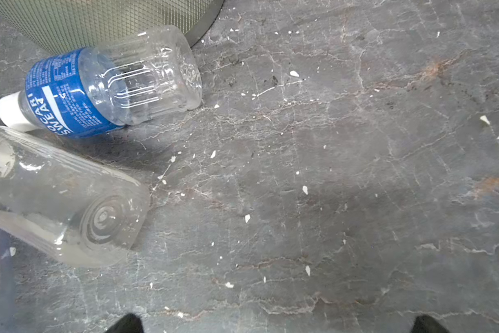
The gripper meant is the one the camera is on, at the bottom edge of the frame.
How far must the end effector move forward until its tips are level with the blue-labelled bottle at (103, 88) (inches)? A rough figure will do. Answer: 6 inches.
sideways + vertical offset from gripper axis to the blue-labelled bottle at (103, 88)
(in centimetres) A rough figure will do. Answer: Left: 13 centimetres, up: 5 centimetres.
